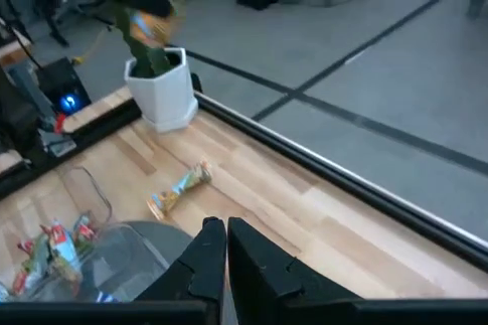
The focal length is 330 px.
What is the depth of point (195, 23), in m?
3.522
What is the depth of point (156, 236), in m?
0.537
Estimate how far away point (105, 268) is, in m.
0.514
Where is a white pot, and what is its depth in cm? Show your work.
Position in the image: (163, 94)
Endpoints: (134, 97), (191, 84)
Size in the image = √((191 − 134)² + (97 − 84)²) = 58 px
True size ≈ 12.3 cm
Depth = focal length × true size / size in the image = 330 × 12.3 / 58 = 70.0 cm
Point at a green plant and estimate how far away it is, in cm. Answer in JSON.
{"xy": [154, 65], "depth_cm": 65.3}
